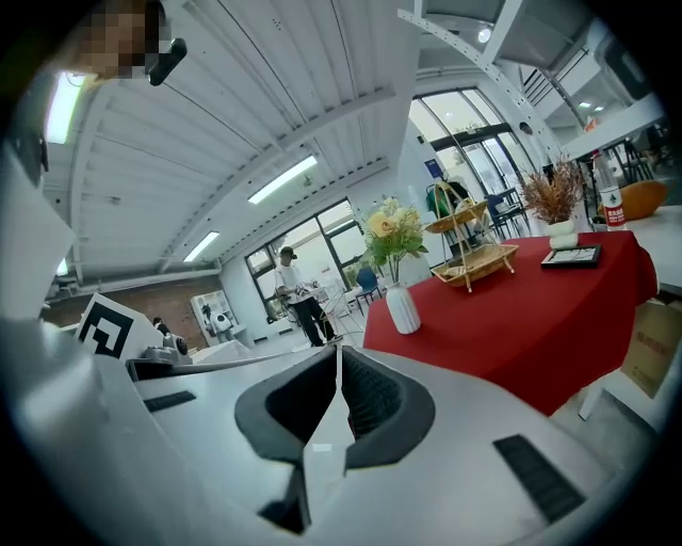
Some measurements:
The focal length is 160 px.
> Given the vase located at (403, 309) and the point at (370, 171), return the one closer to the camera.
Pretty sure it's the vase located at (403, 309).
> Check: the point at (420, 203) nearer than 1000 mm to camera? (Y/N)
N
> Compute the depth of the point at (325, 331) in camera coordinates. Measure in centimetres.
Roughly 229.7 cm.
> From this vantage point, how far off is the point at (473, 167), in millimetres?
That's 3025 mm.
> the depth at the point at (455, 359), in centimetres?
About 20.3 cm.
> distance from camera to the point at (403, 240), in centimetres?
30.9 cm from the camera.
